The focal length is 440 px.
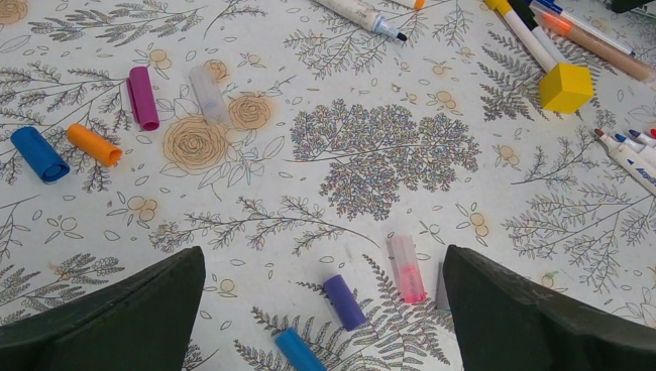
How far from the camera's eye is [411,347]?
24.2 centimetres

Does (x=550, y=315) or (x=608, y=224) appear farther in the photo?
(x=608, y=224)

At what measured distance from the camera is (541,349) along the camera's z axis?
0.081 meters

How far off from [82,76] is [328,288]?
20.7 cm

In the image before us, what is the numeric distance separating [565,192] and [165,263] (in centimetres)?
28.3

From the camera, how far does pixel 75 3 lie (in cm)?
30.2

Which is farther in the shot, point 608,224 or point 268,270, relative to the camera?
point 608,224

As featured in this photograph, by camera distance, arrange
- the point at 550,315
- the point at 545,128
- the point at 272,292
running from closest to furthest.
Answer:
the point at 550,315 → the point at 272,292 → the point at 545,128

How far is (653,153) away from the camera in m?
0.320

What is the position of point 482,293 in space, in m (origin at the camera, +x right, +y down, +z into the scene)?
(0.040, 0.028, 0.111)

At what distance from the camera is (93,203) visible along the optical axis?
0.246 meters

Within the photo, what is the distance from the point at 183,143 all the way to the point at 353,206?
0.372 feet

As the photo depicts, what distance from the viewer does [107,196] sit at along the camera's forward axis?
0.249m

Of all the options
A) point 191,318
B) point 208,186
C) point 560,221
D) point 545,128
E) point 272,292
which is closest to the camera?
point 191,318

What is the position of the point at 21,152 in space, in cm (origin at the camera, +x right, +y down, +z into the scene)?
(-17.2, -1.8, 24.3)

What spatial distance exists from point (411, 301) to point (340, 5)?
0.723 feet

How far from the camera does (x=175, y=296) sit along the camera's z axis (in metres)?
0.123

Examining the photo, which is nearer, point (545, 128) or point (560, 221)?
point (560, 221)

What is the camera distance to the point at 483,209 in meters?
0.288

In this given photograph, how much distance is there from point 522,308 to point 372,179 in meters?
0.196

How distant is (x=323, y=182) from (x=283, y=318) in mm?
87

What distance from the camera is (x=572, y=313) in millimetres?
86

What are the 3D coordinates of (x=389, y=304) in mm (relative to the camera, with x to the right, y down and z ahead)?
(36, 70, 250)
